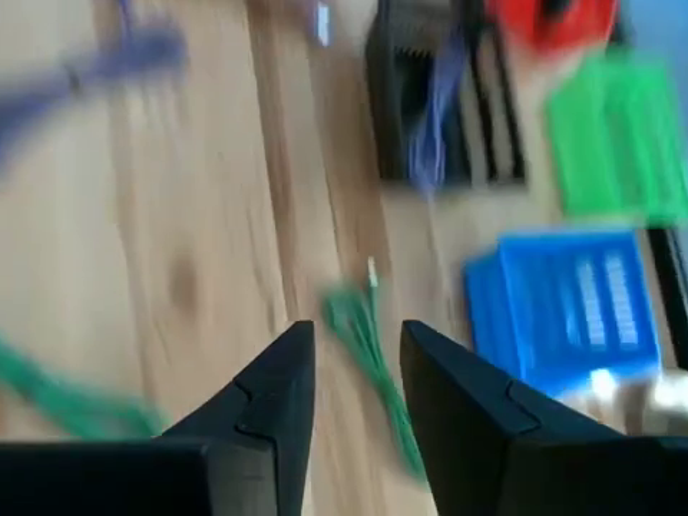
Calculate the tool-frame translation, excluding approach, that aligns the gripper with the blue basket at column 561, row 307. 206 millimeters right, 132 millimeters down
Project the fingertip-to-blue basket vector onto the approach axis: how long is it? around 279 millimeters
